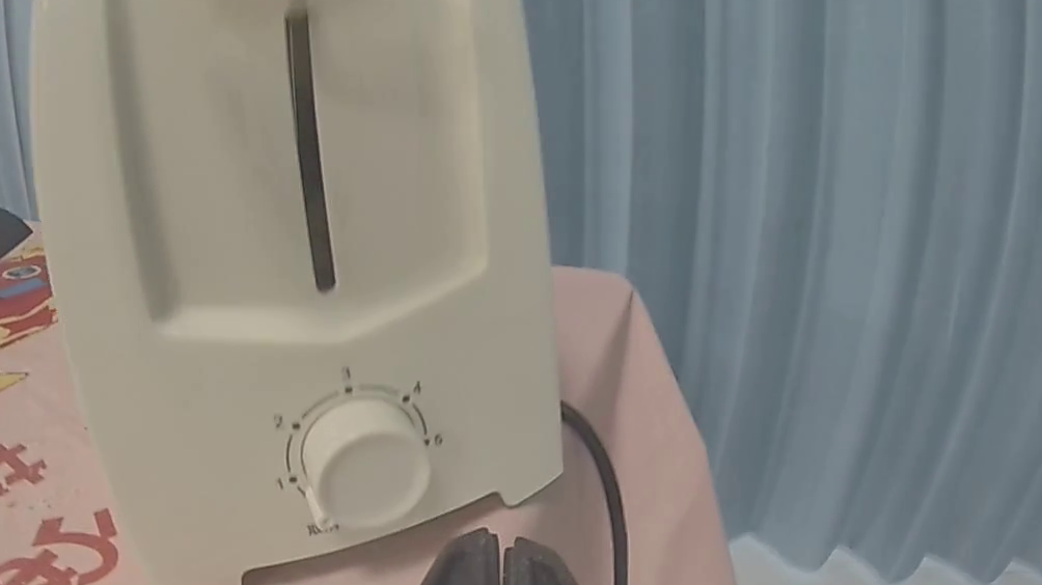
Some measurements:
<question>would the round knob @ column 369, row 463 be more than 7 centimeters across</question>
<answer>no</answer>
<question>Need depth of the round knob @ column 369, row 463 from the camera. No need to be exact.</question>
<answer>About 12 centimeters from the camera.</answer>
